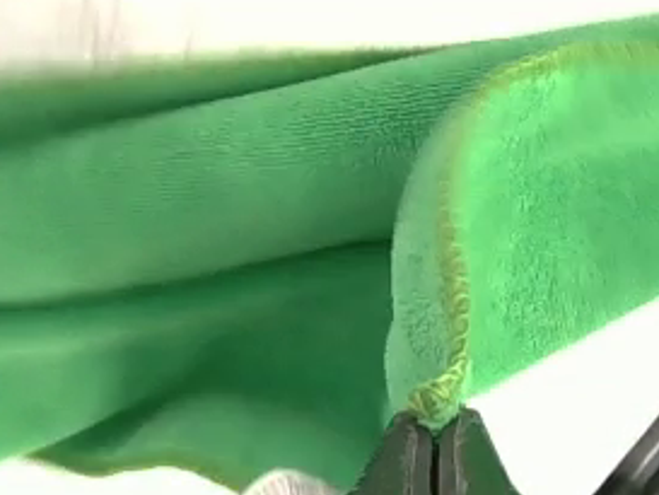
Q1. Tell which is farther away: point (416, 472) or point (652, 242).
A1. Measured from the camera, the farther of point (416, 472) and point (652, 242) is point (652, 242).

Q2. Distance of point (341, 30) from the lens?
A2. Point (341, 30) appears at a camera distance of 43.5 centimetres.

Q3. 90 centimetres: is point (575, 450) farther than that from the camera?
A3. Nope

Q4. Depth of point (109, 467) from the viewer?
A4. From the viewpoint of this photo, point (109, 467) is 36.0 centimetres away.

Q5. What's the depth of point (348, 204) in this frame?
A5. The camera sees point (348, 204) at a depth of 24.3 centimetres.

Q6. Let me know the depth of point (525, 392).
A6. From where the picture was taken, point (525, 392) is about 46.2 centimetres away.

